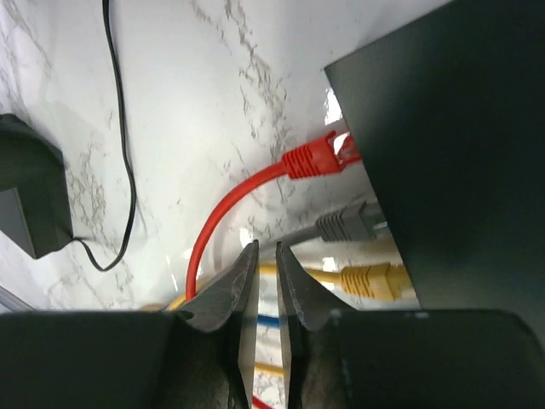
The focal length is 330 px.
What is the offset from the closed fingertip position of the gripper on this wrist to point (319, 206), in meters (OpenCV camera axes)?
(0.023, -0.020, -0.001)

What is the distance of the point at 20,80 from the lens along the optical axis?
0.729 ft

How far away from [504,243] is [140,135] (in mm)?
175

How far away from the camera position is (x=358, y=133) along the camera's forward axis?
0.313 feet

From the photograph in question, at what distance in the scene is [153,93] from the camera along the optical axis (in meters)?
0.165

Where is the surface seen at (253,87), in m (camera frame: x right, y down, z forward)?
(-0.007, -0.048, 0.135)

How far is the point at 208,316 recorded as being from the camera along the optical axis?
2.93 inches

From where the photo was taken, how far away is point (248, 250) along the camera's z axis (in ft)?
0.471

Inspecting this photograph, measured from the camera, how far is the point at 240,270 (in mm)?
117

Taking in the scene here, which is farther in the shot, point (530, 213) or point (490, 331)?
point (530, 213)

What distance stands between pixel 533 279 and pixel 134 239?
9.37 inches

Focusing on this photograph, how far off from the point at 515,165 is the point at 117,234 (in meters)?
0.259

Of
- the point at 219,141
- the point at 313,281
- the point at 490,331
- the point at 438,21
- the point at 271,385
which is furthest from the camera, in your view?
the point at 271,385

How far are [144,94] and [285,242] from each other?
0.104m

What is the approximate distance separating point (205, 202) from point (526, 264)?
0.475 feet

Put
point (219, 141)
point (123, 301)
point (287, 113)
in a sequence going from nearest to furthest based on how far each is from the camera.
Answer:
point (287, 113) → point (219, 141) → point (123, 301)

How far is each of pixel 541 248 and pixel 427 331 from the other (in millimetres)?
77

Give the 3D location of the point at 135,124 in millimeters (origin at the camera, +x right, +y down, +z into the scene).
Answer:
(-75, -45, 184)

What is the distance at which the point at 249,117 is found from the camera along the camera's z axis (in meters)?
0.143

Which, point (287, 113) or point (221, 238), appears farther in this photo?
point (221, 238)

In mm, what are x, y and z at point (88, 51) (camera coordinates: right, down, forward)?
(-97, -81, 174)

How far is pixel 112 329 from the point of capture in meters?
0.034

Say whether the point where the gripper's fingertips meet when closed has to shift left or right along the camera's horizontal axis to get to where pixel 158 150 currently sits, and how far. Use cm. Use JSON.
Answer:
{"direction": "left", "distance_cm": 6.1}

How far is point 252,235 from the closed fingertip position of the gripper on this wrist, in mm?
33

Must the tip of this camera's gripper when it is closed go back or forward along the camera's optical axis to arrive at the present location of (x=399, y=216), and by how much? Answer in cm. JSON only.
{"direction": "back", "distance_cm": 4.7}

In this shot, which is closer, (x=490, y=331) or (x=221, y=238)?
(x=490, y=331)

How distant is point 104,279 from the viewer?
1.065 ft
